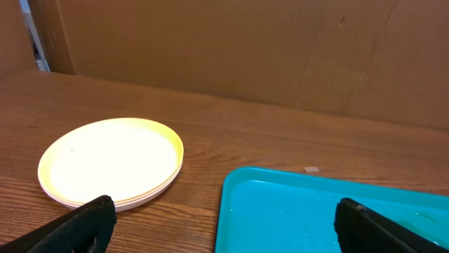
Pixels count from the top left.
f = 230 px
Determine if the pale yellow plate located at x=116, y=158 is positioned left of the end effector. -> yes
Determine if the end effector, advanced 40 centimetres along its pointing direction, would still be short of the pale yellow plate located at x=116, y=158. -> no
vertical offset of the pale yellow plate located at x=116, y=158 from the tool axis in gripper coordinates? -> down by 12.1 centimetres
